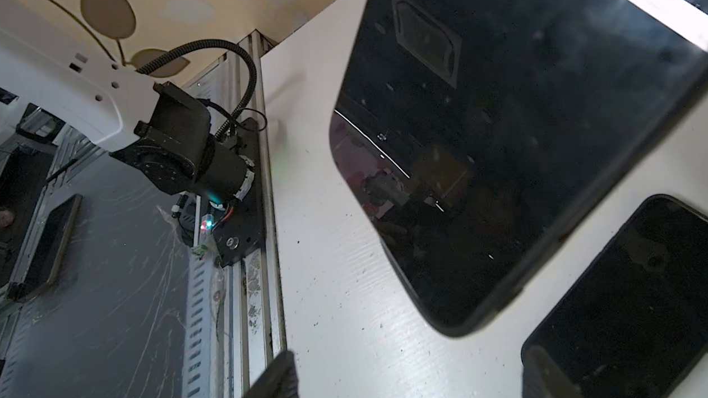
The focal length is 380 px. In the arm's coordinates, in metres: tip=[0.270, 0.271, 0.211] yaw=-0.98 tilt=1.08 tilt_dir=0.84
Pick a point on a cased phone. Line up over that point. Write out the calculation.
Cased phone: at (527, 92)
Spot straight below the gripper: (530, 395)
Offset right in the image ≈ 0.042 m
Offset up in the image ≈ 0.038 m
Image right, in the arm's axes = (cos(yaw), sin(yaw)) = (cos(-0.98), sin(-0.98)) = (0.557, -0.830)
Image up, in the arm's axes = (-sin(yaw), cos(yaw)) = (0.830, 0.557)
Move = offset right * image right + offset up * image up = 0.042 * (0.557, -0.830) + 0.038 * (0.830, 0.557) = (0.055, -0.014) m
New position = tip + move = (0.270, 0.271) + (0.055, -0.014) = (0.325, 0.257) m
Length of the move = sqrt(0.055^2 + (-0.014)^2) = 0.057 m
Already lined up (within 0.02 m)? 0.057 >= 0.02, so no
